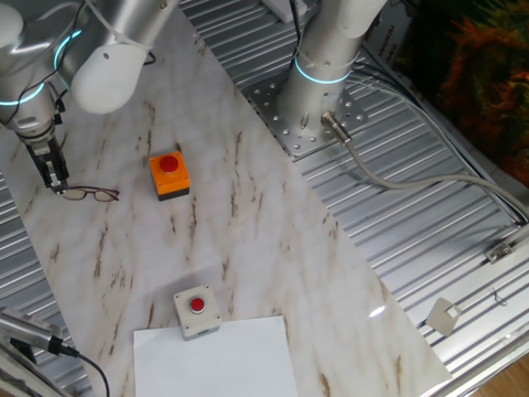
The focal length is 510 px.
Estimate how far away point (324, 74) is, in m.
1.064
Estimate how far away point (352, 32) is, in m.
0.963
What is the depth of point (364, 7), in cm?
90.2
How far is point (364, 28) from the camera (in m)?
0.972
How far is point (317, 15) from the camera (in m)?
0.977
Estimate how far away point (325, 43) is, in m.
0.996
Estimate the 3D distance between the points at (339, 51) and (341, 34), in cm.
4.5
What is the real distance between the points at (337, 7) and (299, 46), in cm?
17.0
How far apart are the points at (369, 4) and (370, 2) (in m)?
0.004
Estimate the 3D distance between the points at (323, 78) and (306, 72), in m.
0.038
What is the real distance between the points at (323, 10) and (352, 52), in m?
0.118
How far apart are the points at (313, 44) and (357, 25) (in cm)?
9.7
